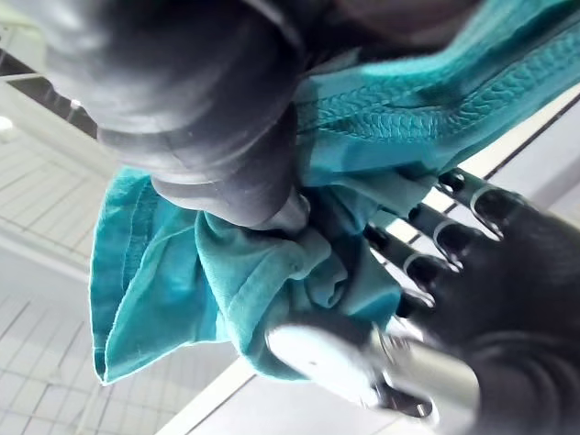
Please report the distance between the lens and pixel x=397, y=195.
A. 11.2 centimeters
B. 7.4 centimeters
A
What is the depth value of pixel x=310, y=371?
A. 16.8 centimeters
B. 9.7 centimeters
B
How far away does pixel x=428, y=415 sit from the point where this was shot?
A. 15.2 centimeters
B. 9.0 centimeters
B
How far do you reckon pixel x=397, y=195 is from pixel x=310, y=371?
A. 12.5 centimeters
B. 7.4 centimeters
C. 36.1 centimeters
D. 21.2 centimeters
B
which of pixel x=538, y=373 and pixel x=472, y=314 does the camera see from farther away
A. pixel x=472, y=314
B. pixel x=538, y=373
A
